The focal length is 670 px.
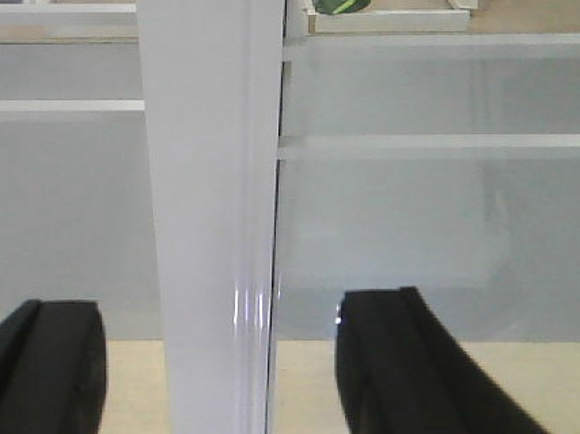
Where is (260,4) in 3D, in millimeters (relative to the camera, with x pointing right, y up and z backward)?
(-14, 107, -333)

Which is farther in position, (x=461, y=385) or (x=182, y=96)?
(x=182, y=96)

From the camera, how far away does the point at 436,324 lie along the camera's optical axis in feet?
0.360

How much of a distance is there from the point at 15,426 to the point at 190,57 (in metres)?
0.287

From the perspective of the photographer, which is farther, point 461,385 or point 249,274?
point 249,274

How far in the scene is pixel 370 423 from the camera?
9.6cm

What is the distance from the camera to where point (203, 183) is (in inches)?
15.75

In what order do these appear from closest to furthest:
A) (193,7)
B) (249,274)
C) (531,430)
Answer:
(531,430) → (193,7) → (249,274)

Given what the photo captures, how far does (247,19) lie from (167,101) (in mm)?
65

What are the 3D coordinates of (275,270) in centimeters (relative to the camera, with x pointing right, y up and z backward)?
(-1.0, -3.7, -46.6)

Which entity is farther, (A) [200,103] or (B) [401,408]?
(A) [200,103]

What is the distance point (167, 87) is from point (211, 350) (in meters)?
0.213

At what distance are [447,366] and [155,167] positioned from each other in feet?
1.036

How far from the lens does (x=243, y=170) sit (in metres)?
0.395

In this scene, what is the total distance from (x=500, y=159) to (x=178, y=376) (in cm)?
27.4

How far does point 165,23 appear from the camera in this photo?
33.5 centimetres

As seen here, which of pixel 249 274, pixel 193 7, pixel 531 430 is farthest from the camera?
pixel 249 274

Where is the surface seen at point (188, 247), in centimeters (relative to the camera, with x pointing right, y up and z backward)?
(-6.5, -2.0, -43.0)

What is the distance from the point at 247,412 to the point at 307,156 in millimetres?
228

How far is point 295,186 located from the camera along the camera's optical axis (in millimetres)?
431

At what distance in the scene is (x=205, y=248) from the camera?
0.432 m

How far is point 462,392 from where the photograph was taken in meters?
0.092

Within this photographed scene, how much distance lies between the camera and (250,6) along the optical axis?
0.333m
